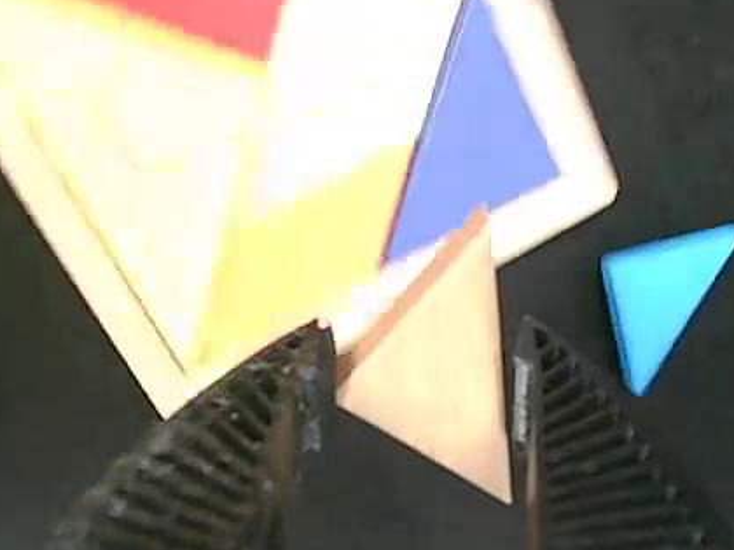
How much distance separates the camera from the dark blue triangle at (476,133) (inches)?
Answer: 7.1in
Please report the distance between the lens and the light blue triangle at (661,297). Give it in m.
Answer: 0.191m
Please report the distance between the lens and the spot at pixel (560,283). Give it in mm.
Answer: 196mm
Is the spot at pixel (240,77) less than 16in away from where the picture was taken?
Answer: yes
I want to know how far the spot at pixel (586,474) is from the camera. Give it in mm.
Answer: 98mm
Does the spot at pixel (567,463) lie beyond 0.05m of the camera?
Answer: yes
